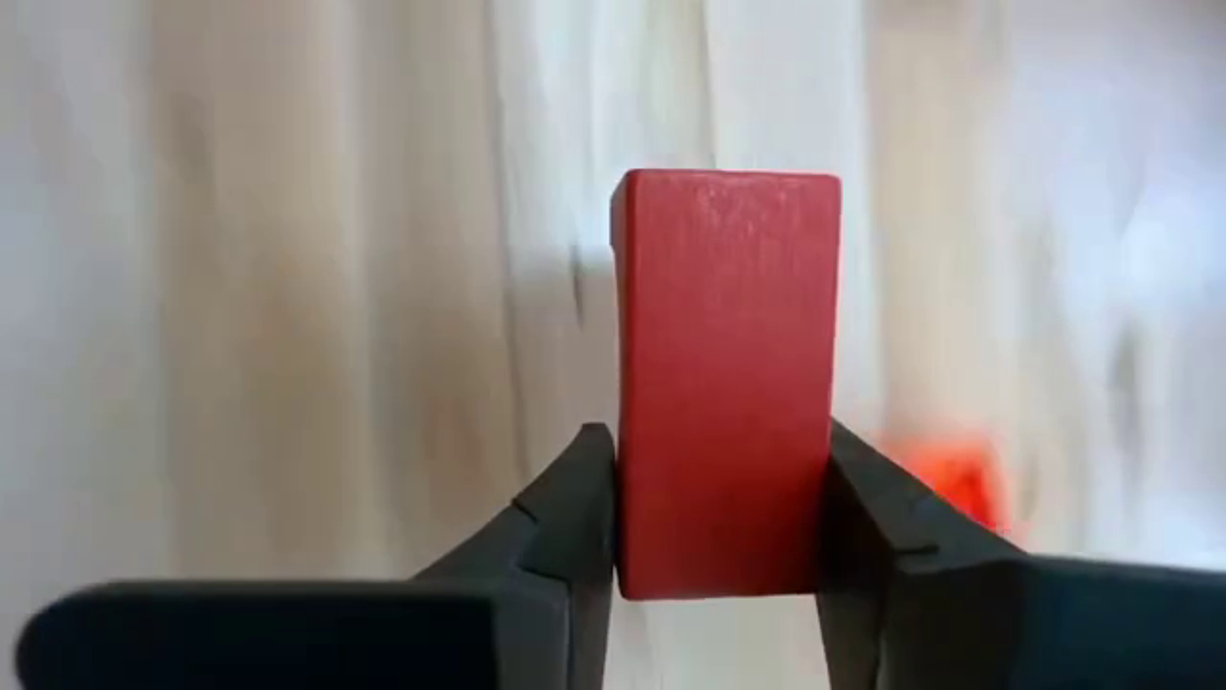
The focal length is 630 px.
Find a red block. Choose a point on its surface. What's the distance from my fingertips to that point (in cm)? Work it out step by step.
Where the fingertips would meet: pixel (687, 457), depth ≈ 10.9 cm
Red block: pixel (725, 236), depth ≈ 8.0 cm
Ahead = object depth − fingertip depth = 8.0 − 10.9 = -2.9 cm
Right of the fingertips ≈ 0.2 cm
Down from the fingertips ≈ -3.3 cm
Straight-line distance = √(ahead² + right² + down²) = √((-2.9)² + 0.2² + (-3.3)²) = 4.4 cm
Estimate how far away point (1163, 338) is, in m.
0.19
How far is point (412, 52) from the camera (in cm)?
14.5
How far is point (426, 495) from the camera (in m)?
0.15
